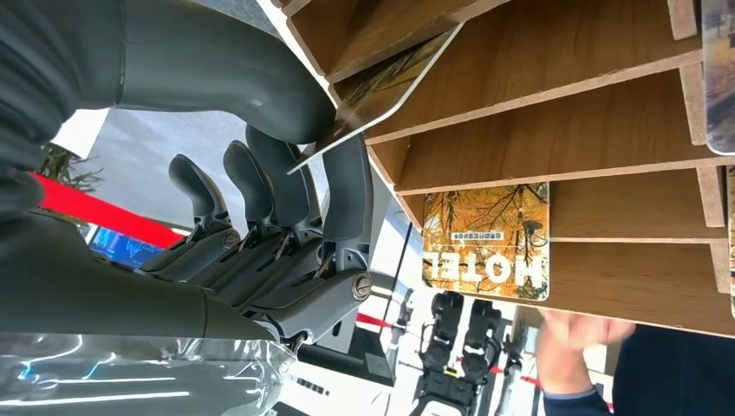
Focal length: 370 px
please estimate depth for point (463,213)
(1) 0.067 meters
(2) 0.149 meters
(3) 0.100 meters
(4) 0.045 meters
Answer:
(2)
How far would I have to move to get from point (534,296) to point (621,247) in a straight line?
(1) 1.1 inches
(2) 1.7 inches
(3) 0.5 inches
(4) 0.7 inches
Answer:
(2)
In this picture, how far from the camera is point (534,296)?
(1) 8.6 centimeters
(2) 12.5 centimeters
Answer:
(2)
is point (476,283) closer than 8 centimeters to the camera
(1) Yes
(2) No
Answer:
(2)
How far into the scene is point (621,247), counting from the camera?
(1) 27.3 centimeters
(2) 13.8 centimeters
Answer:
(2)
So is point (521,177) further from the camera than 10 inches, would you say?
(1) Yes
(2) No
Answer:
(2)
